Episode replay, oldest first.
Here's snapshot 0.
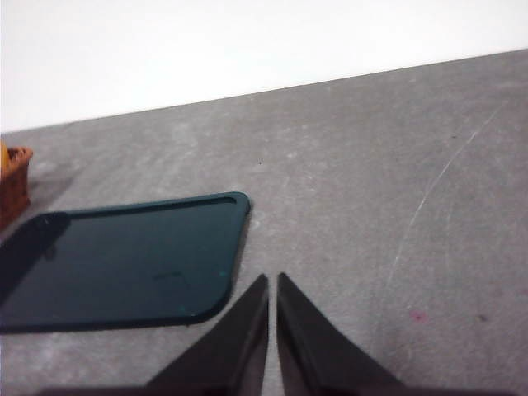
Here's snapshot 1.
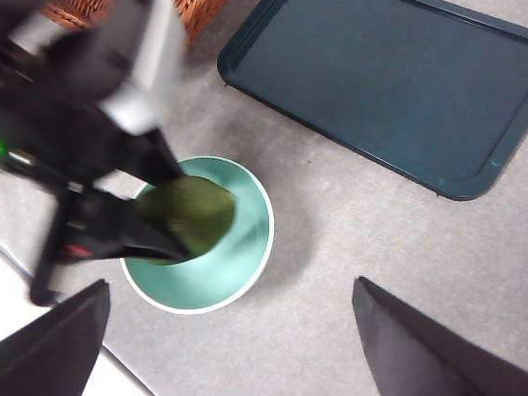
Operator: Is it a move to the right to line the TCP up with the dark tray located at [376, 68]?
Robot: yes
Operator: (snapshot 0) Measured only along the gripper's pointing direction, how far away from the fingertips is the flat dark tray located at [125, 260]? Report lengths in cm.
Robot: Roughly 19.6 cm.
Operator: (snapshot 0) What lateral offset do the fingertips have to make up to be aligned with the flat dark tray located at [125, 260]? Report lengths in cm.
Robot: Best guess: 13.5 cm left.
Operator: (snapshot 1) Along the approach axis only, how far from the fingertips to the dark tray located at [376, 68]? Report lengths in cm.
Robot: 29.5 cm in the pointing direction.
